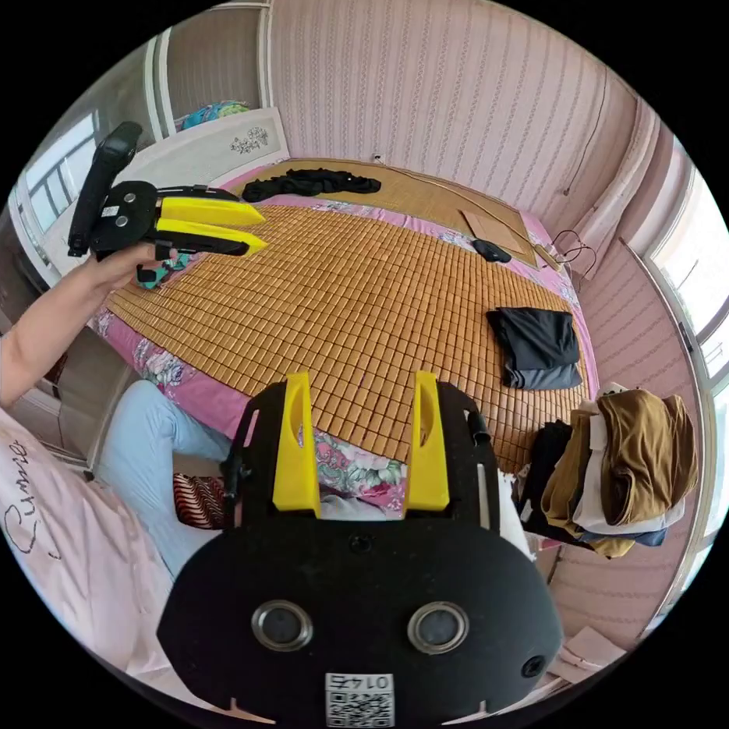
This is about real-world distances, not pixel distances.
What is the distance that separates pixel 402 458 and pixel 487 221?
122.6 cm

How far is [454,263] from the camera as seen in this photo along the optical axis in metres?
0.69

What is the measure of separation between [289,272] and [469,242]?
0.73 metres

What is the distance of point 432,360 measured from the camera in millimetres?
503

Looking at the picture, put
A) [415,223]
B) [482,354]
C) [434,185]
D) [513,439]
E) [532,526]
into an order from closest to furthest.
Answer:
[532,526] < [513,439] < [482,354] < [415,223] < [434,185]

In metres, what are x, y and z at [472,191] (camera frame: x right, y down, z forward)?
(0.754, -1.212, 1.135)

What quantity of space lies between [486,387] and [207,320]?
0.77 m

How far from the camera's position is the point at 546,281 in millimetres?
734

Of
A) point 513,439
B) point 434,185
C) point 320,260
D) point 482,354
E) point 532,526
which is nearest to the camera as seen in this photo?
point 532,526

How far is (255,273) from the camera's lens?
0.61m

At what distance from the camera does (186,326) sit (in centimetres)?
50.5

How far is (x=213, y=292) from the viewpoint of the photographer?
22.21 inches

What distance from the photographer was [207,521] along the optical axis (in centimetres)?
33.0

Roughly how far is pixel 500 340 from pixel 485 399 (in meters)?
0.20

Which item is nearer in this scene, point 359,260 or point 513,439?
point 513,439

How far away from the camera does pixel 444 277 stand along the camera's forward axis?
647mm

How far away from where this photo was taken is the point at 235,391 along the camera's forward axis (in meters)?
0.44

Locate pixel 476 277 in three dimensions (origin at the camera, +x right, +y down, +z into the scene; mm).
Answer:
(389, -305, 669)

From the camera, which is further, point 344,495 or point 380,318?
point 380,318

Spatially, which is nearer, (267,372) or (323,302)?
(267,372)

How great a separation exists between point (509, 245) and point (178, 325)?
1362 millimetres

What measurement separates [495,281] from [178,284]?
3.703 feet

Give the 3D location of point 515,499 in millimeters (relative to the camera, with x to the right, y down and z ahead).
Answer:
(335, 293, 355)
